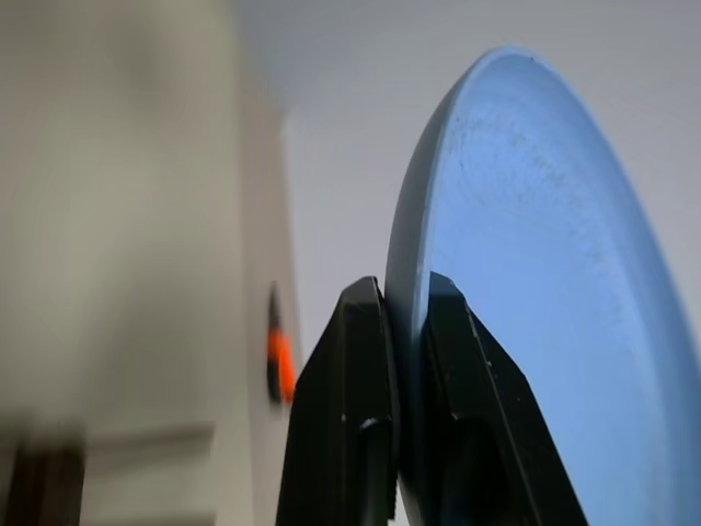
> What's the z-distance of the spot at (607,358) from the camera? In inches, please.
7.4 inches.
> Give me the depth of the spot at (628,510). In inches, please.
6.4 inches.
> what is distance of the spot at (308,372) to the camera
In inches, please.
2.6 inches.
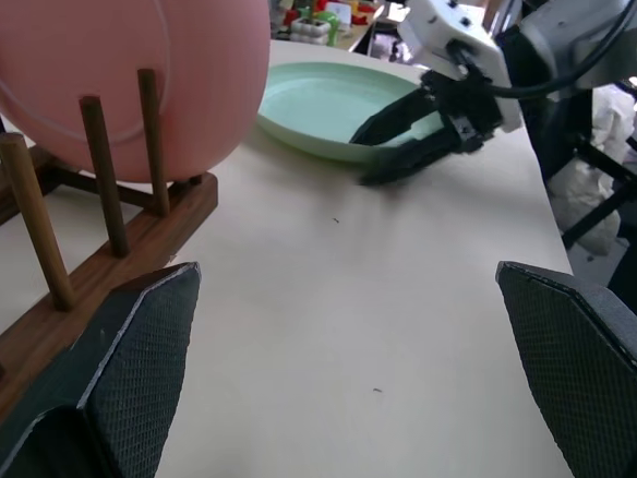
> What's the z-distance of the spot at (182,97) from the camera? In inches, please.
7.9 inches.
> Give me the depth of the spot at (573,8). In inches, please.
11.3 inches.
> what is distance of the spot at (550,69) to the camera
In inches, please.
11.4 inches.
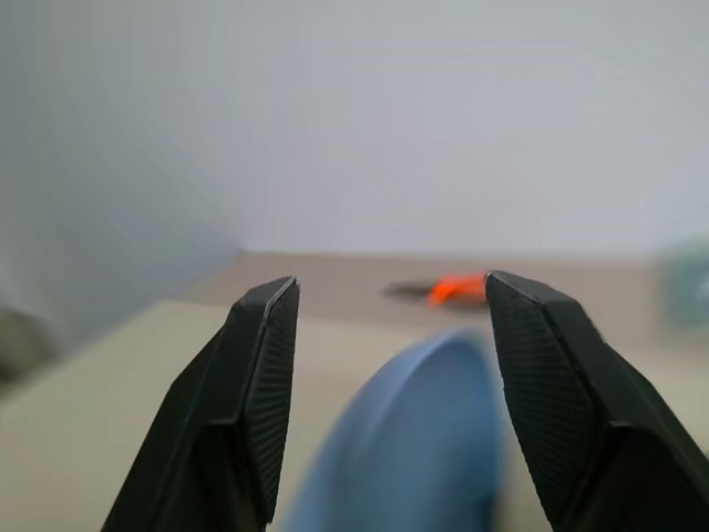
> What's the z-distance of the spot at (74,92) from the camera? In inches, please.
33.4 inches.
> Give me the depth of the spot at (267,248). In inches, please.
32.0 inches.
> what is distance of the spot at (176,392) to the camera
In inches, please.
2.5 inches.
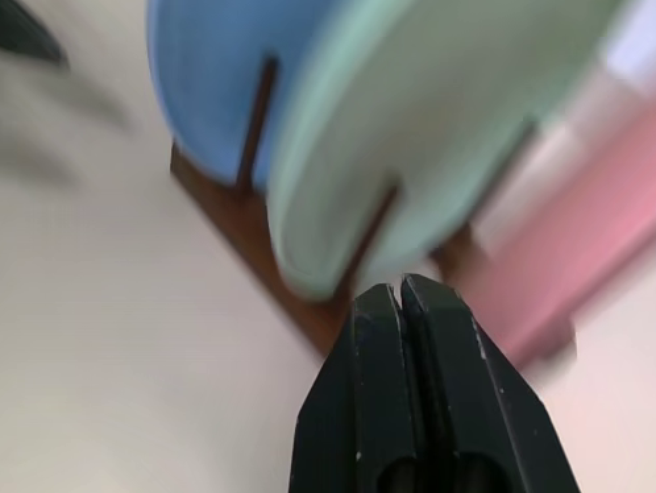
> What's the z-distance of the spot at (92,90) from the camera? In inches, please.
11.9 inches.
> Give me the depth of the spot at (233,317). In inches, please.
9.5 inches.
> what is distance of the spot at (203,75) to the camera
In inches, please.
8.0 inches.
